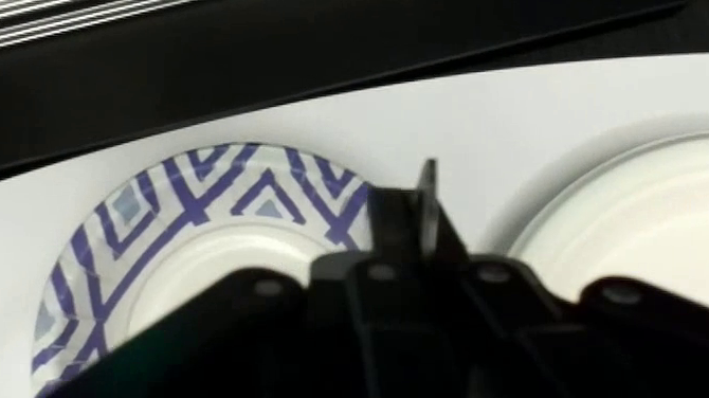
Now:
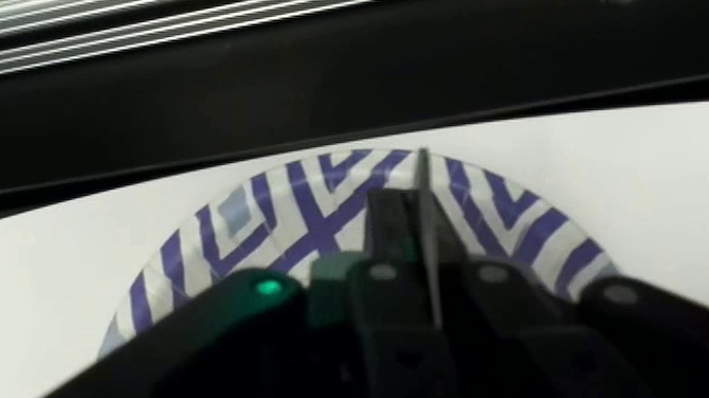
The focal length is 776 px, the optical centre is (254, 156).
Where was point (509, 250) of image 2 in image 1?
[337, 215]
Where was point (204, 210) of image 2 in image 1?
[101, 206]
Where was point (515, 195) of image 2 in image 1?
[338, 174]
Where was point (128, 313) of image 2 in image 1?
[54, 299]
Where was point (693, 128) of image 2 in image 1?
[450, 97]
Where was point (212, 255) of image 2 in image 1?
[113, 241]
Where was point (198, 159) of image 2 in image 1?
[64, 151]
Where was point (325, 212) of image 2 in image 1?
[197, 195]
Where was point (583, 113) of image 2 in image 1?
[374, 89]
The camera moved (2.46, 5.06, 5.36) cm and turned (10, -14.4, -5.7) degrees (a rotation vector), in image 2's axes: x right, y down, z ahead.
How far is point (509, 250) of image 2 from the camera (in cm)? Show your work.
In image 1: (337, 215)
Lens distortion: small
With the camera's turn undone = (337, 215) rotated by (-10, 14.4, 5.7) degrees = (536, 382)
Shift in y = 382 - 250 = 132 px
Pixels from centre = 382 - 156 = 226 px
Depth = (focal length * move down - pixels from centre * move ahead) / shift = (776 * 5.06 - 226 * 5.36) / 132 = (3926.56 - 1211.36) / 132 = 2715.2 / 132 = 20.6 cm
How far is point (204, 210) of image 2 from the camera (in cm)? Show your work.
In image 1: (101, 206)
Lens distortion: small
With the camera's turn undone = (101, 206) rotated by (-10, 14.4, 5.7) degrees = (286, 337)
Shift in y = 337 - 210 = 127 px
Pixels from centre = 337 - 156 = 181 px
Depth = (focal length * move down - pixels from centre * move ahead) / shift = (776 * 5.06 - 181 * 5.36) / 127 = (3926.56 - 970.16) / 127 = 2956.4 / 127 = 23.3 cm
